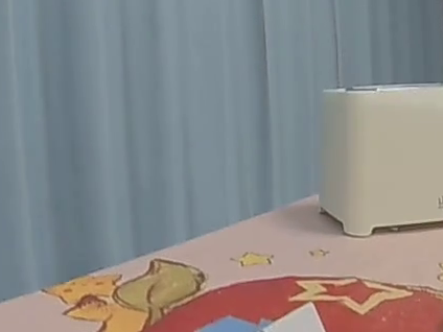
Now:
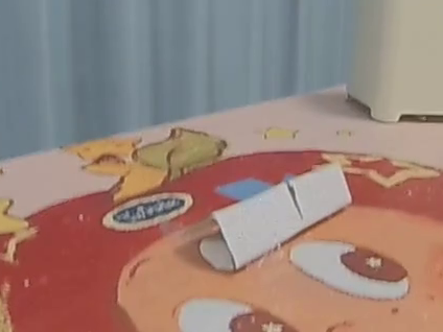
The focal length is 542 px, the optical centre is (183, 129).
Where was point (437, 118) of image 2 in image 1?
[408, 227]
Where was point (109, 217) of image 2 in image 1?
out of view
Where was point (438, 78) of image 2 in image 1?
[406, 189]
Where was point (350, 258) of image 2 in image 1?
out of view
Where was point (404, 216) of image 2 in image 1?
out of view
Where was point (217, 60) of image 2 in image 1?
[193, 169]
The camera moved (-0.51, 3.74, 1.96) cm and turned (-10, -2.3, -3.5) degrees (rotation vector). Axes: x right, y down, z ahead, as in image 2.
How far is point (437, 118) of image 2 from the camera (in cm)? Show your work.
Match in image 1: (408, 227)
Lens distortion: too large to triangulate
Estimated depth ≈ 56.9 cm
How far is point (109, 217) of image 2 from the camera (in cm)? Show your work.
Match in image 1: out of view, so can't triangulate
Estimated depth ≈ 33.3 cm
